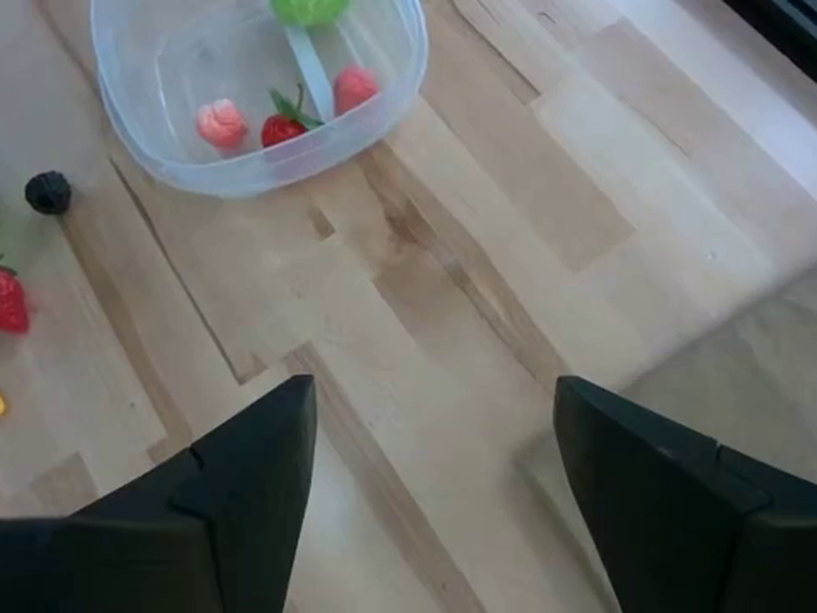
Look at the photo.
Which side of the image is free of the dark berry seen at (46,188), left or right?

right

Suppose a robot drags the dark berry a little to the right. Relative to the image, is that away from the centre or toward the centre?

toward the centre

